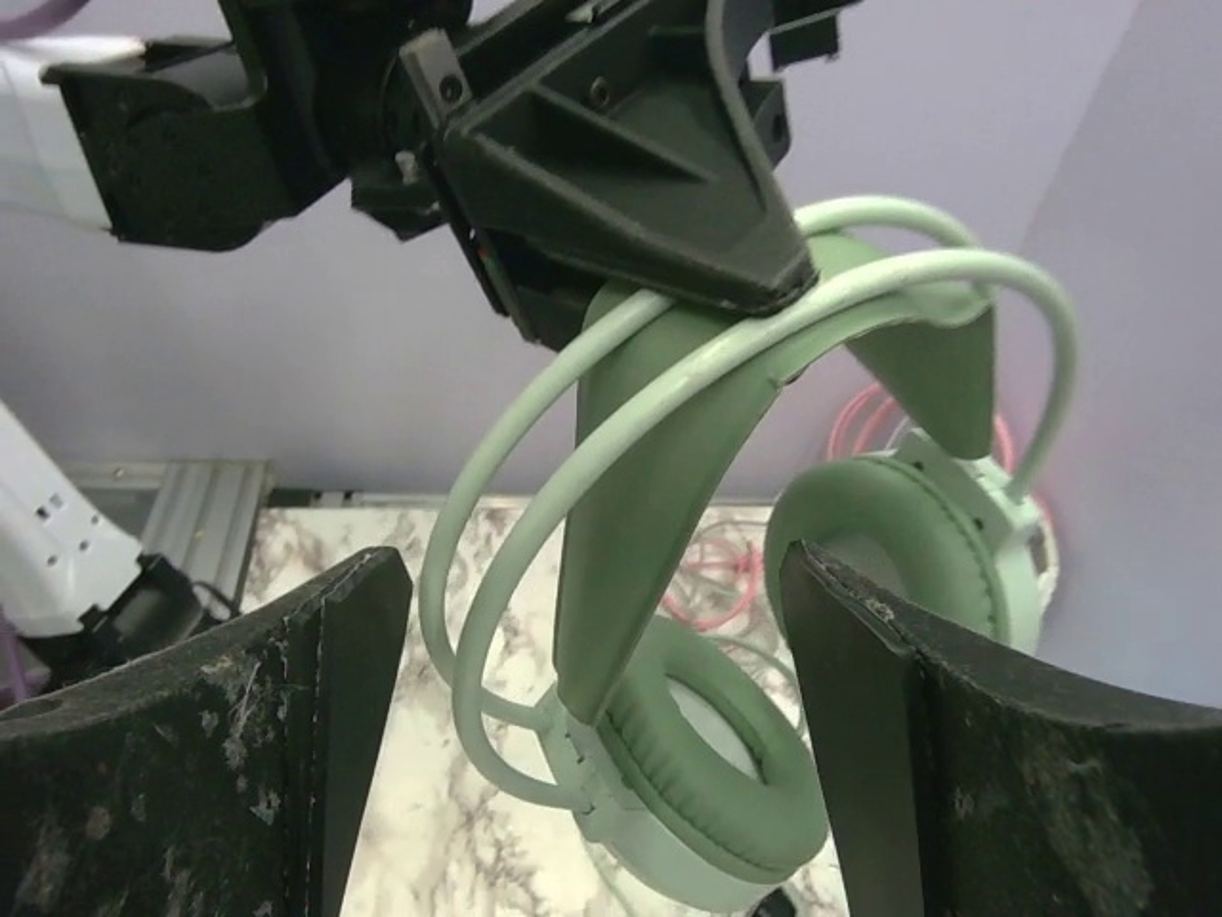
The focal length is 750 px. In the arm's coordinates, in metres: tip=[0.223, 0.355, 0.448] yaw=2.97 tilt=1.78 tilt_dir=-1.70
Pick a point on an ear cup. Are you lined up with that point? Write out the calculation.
Ear cup: pixel (757, 830)
Where the gripper would land, going straight down: (587, 562)
Gap right in the picture ≈ 0.070 m
Gap up in the picture ≈ 0.004 m
Picture right, in the arm's axes = (cos(yaw), sin(yaw)) = (cos(2.97), sin(2.97)) = (-0.985, 0.171)
Picture up, in the arm's axes = (-sin(yaw), cos(yaw)) = (-0.171, -0.985)
Move = gap right × picture right + gap up × picture up = 0.070 × (-0.985, 0.171) + 0.004 × (-0.171, -0.985) = (-0.070, 0.008) m
Goal = tip + move = (0.223, 0.355) + (-0.070, 0.008) = (0.153, 0.363) m
Distance to move = √((-0.070)² + 0.008²) = 0.070 m
Lined up (within 0.02 m)? 0.070 ≥ 0.02, so no
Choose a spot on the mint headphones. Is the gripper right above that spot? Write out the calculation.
Mint headphones: pixel (680, 772)
Where the gripper would land, going straight down: (587, 562)
Gap right in the picture ≈ 0.046 m
Gap up in the picture ≈ 0.016 m, ignoring height (the point only appears below the landing spot because of the viewpoint)
Picture right, in the arm's axes = (cos(yaw), sin(yaw)) = (cos(2.97), sin(2.97)) = (-0.985, 0.171)
Picture up, in the arm's axes = (-sin(yaw), cos(yaw)) = (-0.171, -0.985)
Move = gap right × picture right + gap up × picture up = 0.046 × (-0.985, 0.171) + 0.016 × (-0.171, -0.985) = (-0.048, -0.008) m
Goal = tip + move = (0.223, 0.355) + (-0.048, -0.008) = (0.175, 0.347) m
Distance to move = √((-0.048)² + (-0.008)²) = 0.049 m
Lined up (within 0.02 m)? 0.049 ≥ 0.02, so no
